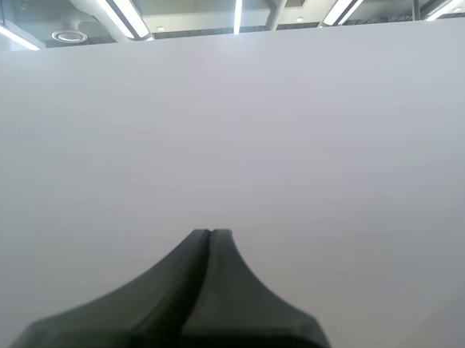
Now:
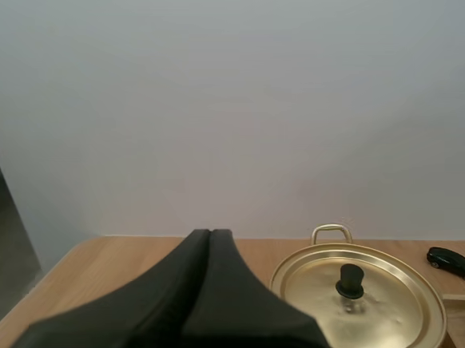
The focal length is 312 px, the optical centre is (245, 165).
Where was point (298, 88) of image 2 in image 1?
out of view
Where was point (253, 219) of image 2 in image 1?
out of view
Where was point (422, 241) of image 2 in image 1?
out of view
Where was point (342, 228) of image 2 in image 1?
out of view
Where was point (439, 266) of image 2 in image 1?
out of view
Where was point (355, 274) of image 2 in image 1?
out of view
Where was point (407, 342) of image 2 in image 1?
out of view
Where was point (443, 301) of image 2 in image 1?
out of view
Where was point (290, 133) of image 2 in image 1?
out of view
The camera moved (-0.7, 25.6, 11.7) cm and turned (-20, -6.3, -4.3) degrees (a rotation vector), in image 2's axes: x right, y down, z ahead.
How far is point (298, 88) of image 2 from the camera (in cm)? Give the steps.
Same point in image 1: out of view, so can't triangulate
Estimated depth ≈ 44.8 cm
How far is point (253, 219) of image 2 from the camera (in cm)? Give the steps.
Same point in image 1: out of view, so can't triangulate
Estimated depth ≈ 53.9 cm
